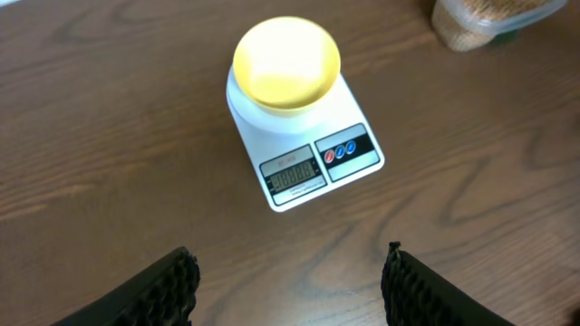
Do you know how wide the pale-yellow bowl located at x=286, y=55 is, in cm? Roughly is fine. 11 cm
Say the depth of the display located at x=299, y=172. (in cm) Roughly is fine. 35 cm
